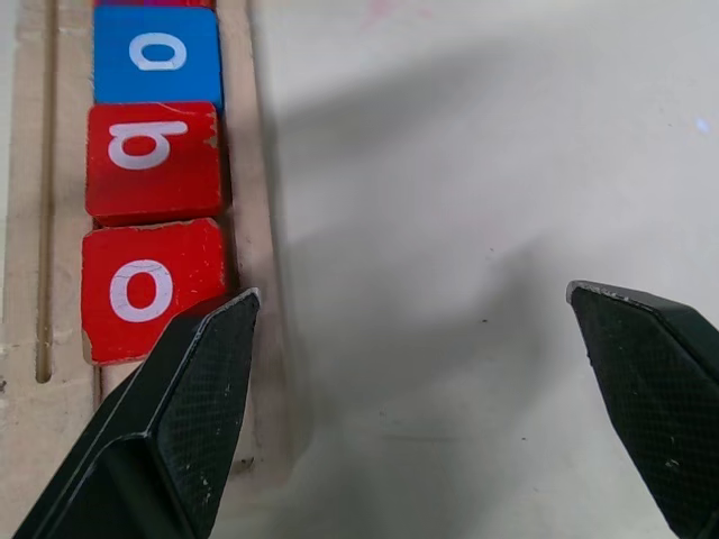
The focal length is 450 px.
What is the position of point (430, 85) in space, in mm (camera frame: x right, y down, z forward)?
(26, -61, 148)

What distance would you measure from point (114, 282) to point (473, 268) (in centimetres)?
9.5

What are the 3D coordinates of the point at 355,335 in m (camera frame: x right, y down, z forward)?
(0.000, 0.018, 0.120)

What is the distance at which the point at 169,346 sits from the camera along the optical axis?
0.068m

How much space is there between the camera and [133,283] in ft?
0.323

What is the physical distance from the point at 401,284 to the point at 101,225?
0.256 ft

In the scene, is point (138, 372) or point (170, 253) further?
point (170, 253)

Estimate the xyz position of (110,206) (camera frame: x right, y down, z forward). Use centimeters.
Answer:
(-5.7, -1.5, 10.3)

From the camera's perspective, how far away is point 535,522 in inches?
4.45

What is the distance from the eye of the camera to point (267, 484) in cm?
10.1

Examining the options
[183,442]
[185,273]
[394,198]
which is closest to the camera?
[183,442]

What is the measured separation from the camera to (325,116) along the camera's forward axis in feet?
0.449

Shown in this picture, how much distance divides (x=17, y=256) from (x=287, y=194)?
67 mm

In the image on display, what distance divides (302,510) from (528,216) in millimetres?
106

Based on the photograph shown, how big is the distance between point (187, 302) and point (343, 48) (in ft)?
0.320

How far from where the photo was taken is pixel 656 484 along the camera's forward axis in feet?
0.243

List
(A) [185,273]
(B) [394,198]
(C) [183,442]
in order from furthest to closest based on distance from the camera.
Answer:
(B) [394,198], (A) [185,273], (C) [183,442]

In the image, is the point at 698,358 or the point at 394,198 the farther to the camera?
the point at 394,198

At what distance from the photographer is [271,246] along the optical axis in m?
0.117

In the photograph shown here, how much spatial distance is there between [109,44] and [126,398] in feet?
0.333

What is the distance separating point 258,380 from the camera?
107 millimetres

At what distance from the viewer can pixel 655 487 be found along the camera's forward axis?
0.075m

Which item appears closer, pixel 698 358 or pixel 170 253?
pixel 698 358
